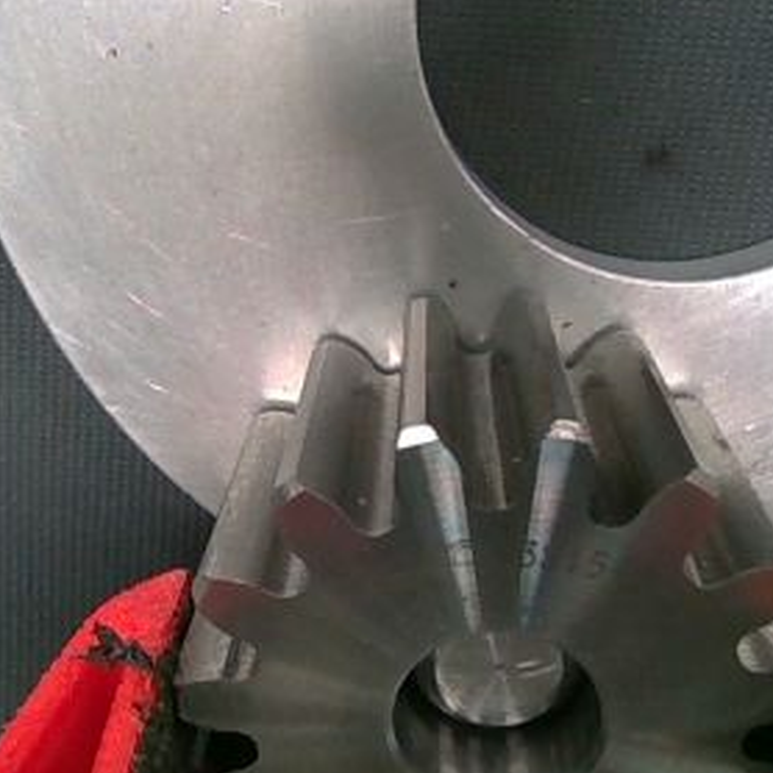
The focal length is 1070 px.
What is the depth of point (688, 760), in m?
0.081
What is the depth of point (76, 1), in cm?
9.3
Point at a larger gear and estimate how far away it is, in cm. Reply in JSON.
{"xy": [499, 627], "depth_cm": 7.7}
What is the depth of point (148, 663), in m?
0.076
